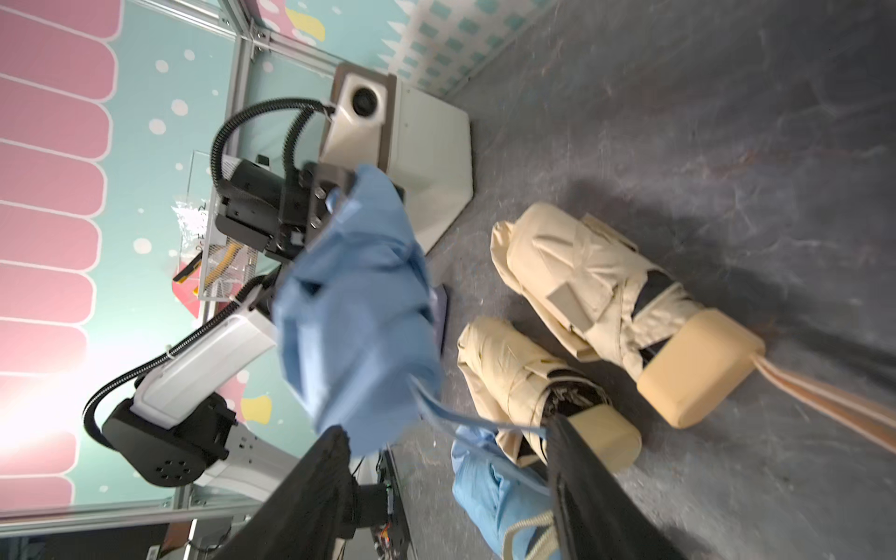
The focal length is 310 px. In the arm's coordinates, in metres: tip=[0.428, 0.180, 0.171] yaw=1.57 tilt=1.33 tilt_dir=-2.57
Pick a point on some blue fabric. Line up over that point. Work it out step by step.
Blue fabric: at (353, 313)
Where the gripper would land: (746, 452)
Offset right in the image ≈ -0.014 m
Offset up in the image ≈ 0.041 m
Image right, in the arm's axes = (cos(yaw), sin(yaw)) = (cos(1.57), sin(1.57)) = (0.001, 1.000)
Image up, in the arm's axes = (-sin(yaw), cos(yaw)) = (-1.000, 0.001)
Move = offset right · image right + offset up · image up = -0.014 · (0.001, 1.000) + 0.041 · (-1.000, 0.001) = (-0.041, -0.014) m
Goal = tip + move = (0.428, 0.180) + (-0.041, -0.014) = (0.387, 0.166) m
Length of the move = √((-0.041)² + (-0.014)²) = 0.043 m
Already lined up (within 0.02 m)? 0.043 ≥ 0.02, so no
